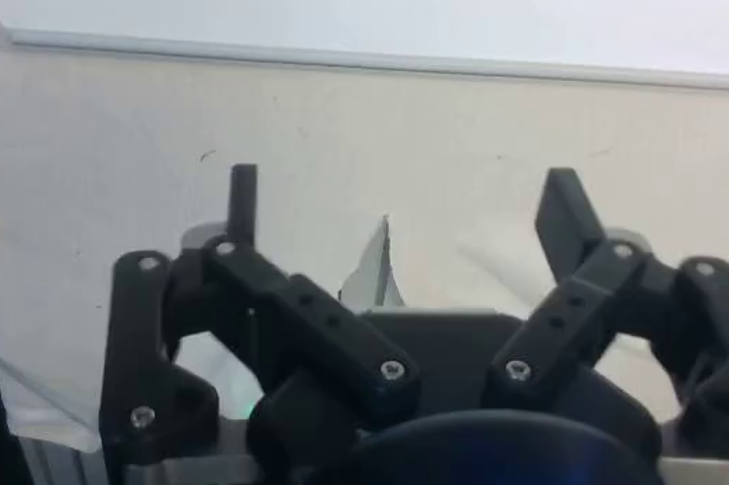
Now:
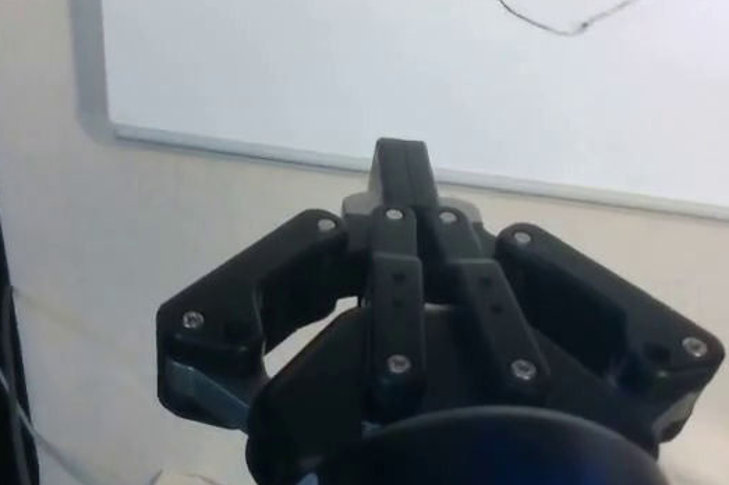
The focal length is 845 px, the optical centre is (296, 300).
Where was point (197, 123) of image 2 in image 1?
[94, 21]
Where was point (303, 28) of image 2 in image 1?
out of view
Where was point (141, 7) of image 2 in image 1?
out of view
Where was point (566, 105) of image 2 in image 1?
out of view
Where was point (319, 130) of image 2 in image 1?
[221, 19]
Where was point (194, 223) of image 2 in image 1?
[109, 128]
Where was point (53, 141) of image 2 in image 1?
out of view
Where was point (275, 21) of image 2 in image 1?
out of view
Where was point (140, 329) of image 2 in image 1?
[74, 241]
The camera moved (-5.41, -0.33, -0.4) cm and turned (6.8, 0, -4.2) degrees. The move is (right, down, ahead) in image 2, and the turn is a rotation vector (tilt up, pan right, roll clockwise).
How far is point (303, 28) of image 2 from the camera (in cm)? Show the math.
Same point in image 1: out of view, so can't triangulate
Depth: about 53.9 cm
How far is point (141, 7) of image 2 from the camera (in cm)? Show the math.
Same point in image 1: out of view, so can't triangulate
Depth: about 54.2 cm
